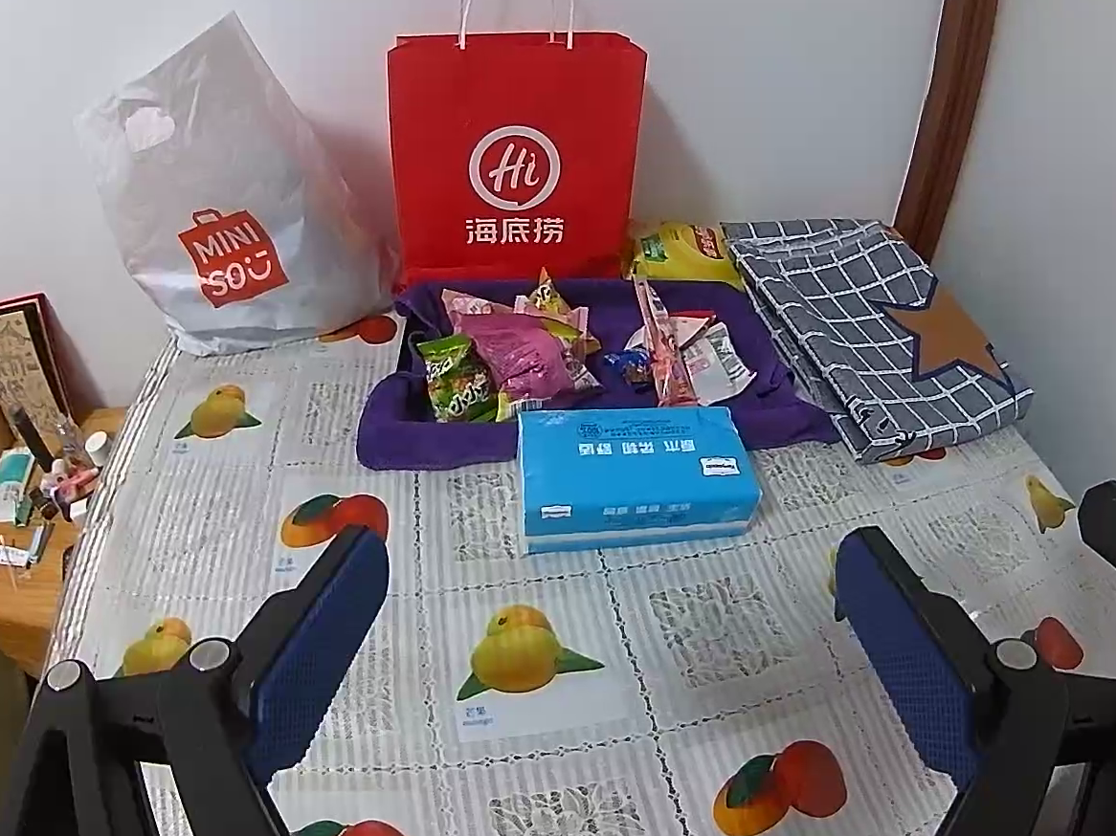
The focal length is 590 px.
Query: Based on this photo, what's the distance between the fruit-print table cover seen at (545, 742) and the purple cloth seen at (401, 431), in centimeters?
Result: 23.9 centimeters
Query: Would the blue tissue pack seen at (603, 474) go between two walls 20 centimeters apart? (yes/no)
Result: Yes
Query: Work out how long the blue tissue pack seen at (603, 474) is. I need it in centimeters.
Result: 15.2 centimeters
